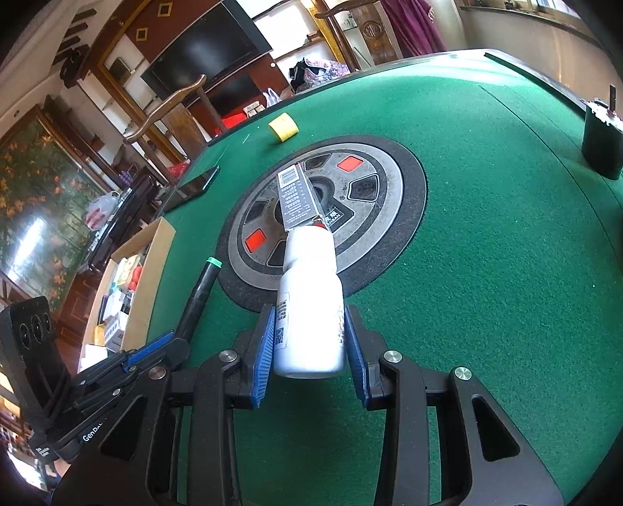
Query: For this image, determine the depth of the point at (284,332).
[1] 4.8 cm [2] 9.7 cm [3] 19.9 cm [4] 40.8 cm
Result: [2] 9.7 cm
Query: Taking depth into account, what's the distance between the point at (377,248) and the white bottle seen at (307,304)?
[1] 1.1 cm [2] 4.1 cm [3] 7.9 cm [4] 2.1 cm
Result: [3] 7.9 cm
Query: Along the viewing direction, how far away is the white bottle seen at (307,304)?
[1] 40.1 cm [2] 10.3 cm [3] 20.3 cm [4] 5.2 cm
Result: [2] 10.3 cm
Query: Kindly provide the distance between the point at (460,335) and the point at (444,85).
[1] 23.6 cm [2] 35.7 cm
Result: [2] 35.7 cm
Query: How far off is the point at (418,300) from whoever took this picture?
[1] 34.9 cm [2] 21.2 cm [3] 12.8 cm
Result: [3] 12.8 cm
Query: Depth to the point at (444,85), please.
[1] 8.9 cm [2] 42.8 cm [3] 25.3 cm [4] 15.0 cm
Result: [3] 25.3 cm
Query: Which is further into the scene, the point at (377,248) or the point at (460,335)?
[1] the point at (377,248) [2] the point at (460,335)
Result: [1] the point at (377,248)
